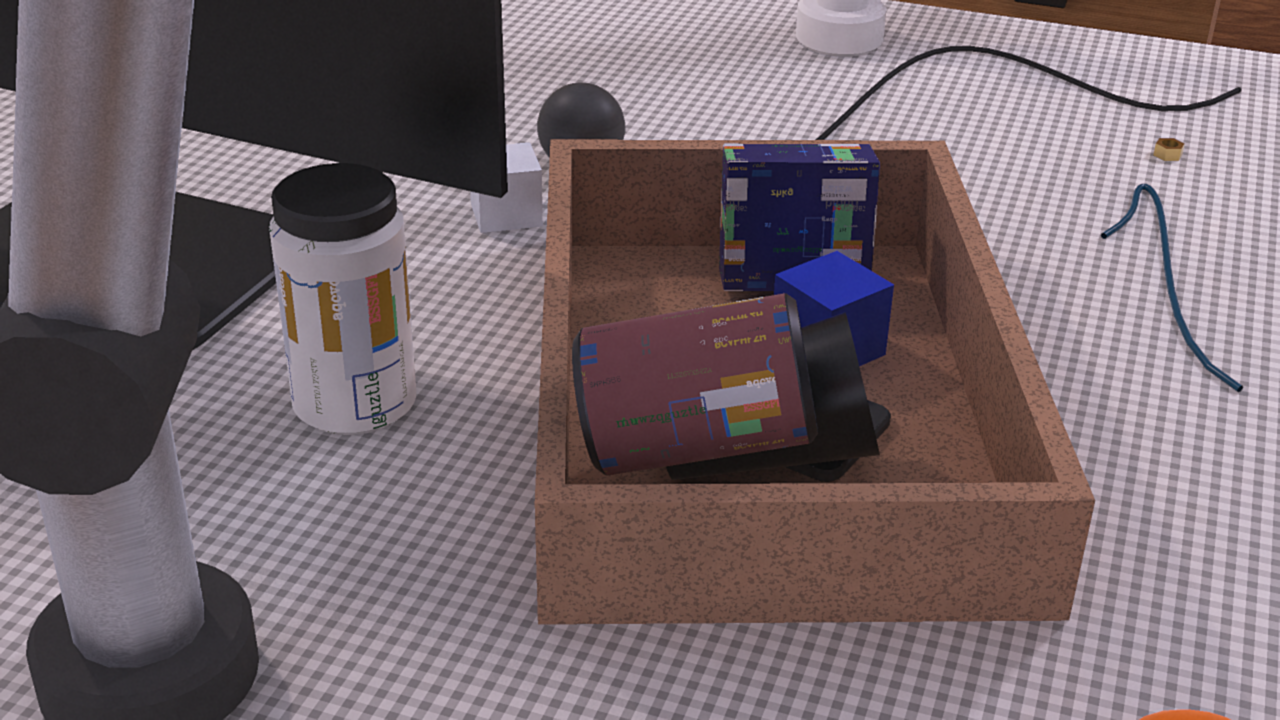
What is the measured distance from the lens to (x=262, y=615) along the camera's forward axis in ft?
2.577

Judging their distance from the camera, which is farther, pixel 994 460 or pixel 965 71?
pixel 965 71

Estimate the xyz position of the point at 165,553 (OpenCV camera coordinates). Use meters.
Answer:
(-0.202, 0.082, 0.686)

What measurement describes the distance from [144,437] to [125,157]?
113 millimetres

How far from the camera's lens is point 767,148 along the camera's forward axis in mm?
1020

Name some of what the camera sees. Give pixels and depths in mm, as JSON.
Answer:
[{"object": "block", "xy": [518, 198], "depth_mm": 1098}, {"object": "box", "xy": [794, 208], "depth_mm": 1007}]

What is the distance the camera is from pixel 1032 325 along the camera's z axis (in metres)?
1.017

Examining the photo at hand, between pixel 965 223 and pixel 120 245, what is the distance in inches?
21.33

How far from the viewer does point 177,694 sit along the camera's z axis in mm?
697

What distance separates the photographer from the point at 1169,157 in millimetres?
1212

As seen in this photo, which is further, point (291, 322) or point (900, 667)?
point (291, 322)

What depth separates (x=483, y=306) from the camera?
40.40 inches

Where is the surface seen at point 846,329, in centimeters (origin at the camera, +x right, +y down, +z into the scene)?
(10.6, -1.6, 83.1)

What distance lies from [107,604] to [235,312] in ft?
1.143

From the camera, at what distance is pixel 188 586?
708 mm

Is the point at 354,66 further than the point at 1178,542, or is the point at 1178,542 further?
the point at 354,66

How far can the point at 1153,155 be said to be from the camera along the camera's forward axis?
1.221 metres

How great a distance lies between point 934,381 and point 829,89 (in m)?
0.425
